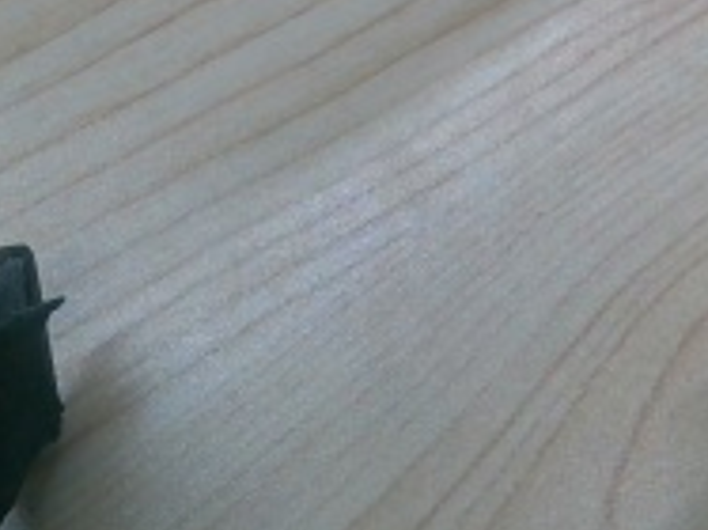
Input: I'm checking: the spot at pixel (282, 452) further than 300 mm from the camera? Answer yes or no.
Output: no
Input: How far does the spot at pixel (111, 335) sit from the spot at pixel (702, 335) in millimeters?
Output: approximately 93 mm
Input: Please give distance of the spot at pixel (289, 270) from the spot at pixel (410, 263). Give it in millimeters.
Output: approximately 20 mm
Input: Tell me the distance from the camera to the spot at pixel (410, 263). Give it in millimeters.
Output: approximately 134 mm
